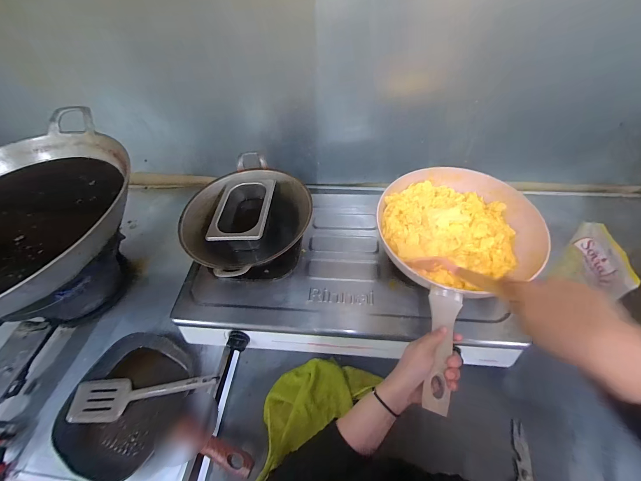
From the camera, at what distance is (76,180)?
25.33 inches

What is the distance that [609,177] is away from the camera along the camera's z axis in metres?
0.824

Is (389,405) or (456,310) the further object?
(456,310)

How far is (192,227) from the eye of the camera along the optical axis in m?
0.612

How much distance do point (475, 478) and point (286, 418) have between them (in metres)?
0.330

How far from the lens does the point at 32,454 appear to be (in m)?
0.497

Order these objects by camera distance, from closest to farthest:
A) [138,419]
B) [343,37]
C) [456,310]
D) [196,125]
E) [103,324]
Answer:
1. [456,310]
2. [138,419]
3. [343,37]
4. [103,324]
5. [196,125]

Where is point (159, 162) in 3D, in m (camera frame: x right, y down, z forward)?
(-0.531, -0.256, 0.943)

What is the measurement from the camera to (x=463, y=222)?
1.858 ft

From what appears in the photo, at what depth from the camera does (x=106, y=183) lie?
69.5cm

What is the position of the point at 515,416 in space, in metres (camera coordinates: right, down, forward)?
(0.363, 0.328, 0.534)

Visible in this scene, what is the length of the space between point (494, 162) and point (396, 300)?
55.0 centimetres

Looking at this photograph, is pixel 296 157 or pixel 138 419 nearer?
pixel 138 419

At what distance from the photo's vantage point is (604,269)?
18.12 inches

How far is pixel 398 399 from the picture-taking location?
1.212 feet

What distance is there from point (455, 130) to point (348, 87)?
0.304 metres

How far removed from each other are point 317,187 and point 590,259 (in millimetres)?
649

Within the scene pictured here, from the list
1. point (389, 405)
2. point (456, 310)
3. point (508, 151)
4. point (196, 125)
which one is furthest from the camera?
point (196, 125)

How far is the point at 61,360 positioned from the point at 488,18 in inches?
45.09

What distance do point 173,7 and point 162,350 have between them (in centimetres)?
77.9

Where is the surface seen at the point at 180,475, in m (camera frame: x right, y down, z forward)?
(-0.235, 0.395, 0.483)

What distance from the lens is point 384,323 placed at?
557 millimetres
